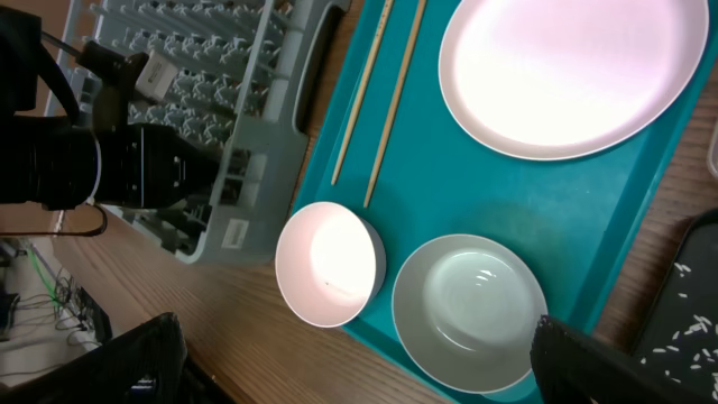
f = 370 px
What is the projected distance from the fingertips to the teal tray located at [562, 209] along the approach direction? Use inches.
7.7 inches
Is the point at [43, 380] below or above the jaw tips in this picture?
below
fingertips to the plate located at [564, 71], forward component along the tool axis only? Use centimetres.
25.1 centimetres
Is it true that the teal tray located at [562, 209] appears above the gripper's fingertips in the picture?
yep
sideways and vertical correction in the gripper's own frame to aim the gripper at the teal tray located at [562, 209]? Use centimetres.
right 16.7 centimetres; down 5.8 centimetres
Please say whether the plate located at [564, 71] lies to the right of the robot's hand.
yep
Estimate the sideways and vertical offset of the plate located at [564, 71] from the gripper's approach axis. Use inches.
right 6.8 inches; up 1.7 inches
